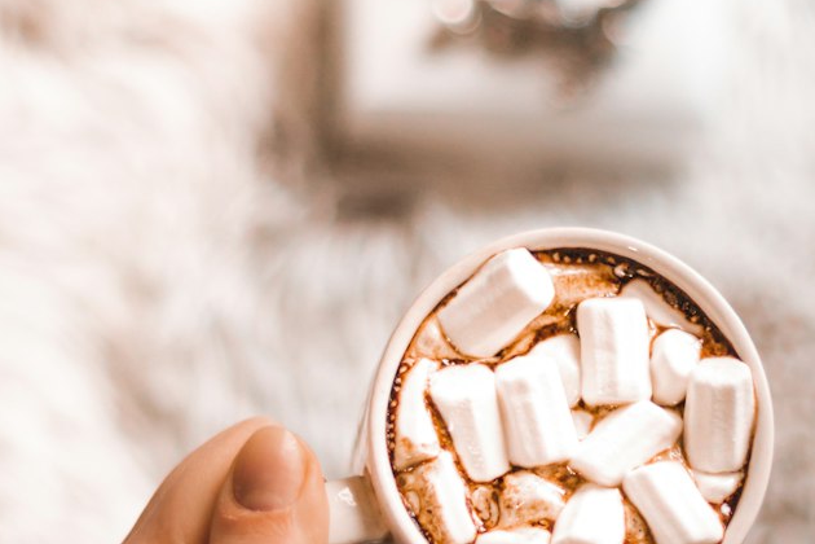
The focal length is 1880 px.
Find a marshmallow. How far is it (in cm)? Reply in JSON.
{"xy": [472, 419], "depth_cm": 37.3}
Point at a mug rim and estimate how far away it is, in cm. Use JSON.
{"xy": [701, 301], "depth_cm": 38.5}
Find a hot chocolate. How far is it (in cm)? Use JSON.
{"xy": [571, 429], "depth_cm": 37.7}
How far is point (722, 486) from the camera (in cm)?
37.9
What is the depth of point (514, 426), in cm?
37.5
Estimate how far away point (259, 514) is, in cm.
37.2
